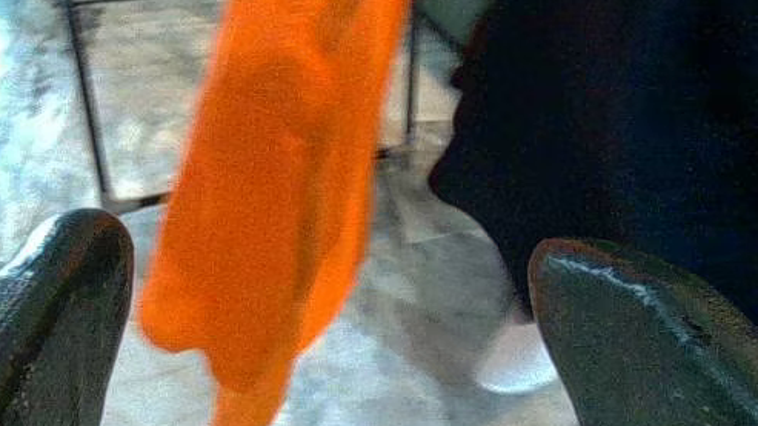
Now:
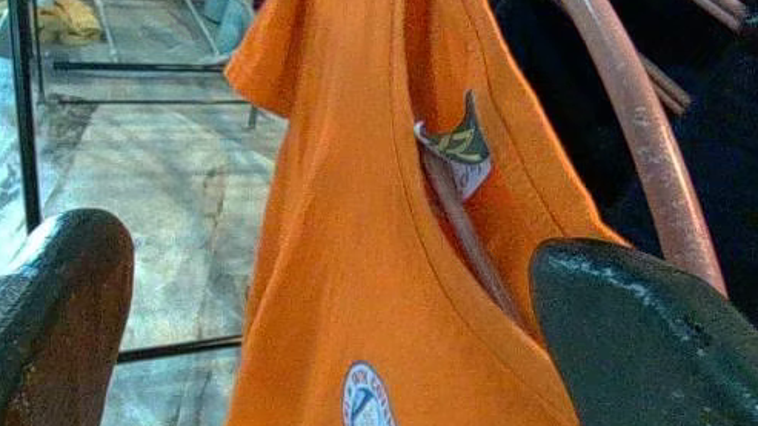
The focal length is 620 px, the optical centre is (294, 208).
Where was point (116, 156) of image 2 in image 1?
[128, 49]
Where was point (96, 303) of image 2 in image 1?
on the gripper
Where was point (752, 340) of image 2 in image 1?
on the gripper
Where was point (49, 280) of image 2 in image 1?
on the gripper
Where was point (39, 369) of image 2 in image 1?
on the gripper
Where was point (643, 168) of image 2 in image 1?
out of view
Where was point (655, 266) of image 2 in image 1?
on the gripper
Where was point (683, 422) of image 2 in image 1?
on the gripper
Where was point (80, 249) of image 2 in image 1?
on the gripper
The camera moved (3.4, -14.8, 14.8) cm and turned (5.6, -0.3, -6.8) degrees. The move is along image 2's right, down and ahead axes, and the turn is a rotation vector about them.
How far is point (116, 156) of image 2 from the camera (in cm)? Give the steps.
Same point in image 1: (128, 49)
Lens distortion: small
Without the rotation = (128, 49) rotated by (-5.6, 0.3, 6.8) degrees = (151, 94)
Disparity in y = 94 - 156 = -62 px
Pixels from centre = 94 - 208 = -114 px
Depth = (focal length · move down - pixels from centre · move ahead) / disparity = (620 · (-14.8) - (-114) · 14.8) / (-62) = (-9176 - (-1687.2)) / (-62) = -7488.8 / (-62) = 120.8 cm
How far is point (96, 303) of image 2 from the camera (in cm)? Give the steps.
Same point in image 1: it moves with the camera, so can't triangulate
Depth ≈ 7.9 cm
